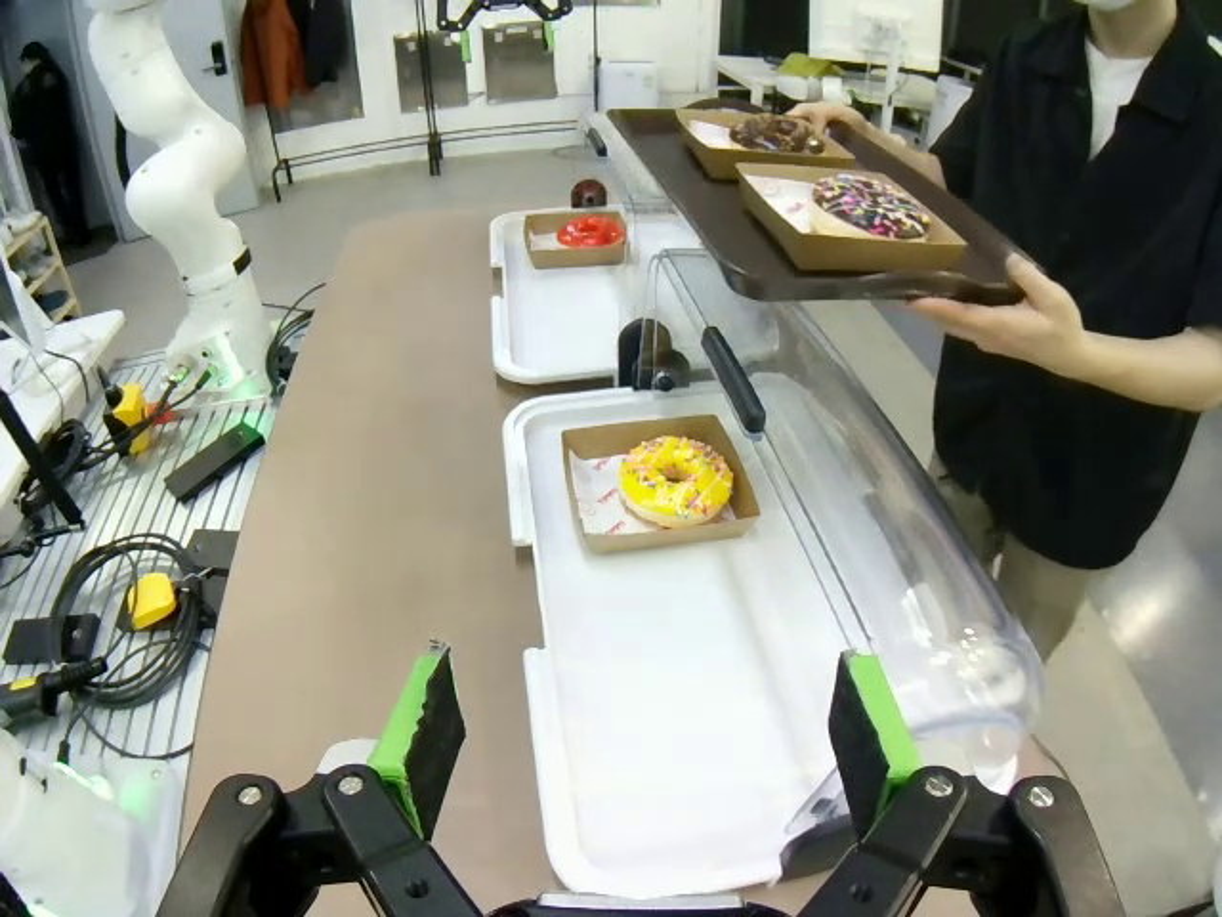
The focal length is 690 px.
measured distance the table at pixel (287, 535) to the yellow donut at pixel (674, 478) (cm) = 34.2
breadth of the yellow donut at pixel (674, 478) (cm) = 9.0
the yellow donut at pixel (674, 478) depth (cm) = 56.9
